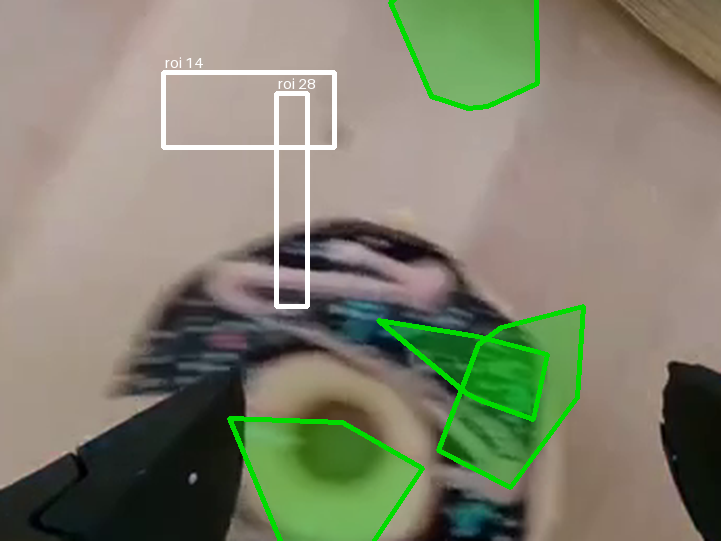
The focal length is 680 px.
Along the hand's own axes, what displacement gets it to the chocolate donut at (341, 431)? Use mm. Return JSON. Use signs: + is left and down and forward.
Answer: {"left_mm": 18, "down_mm": 12, "forward_mm": 4}
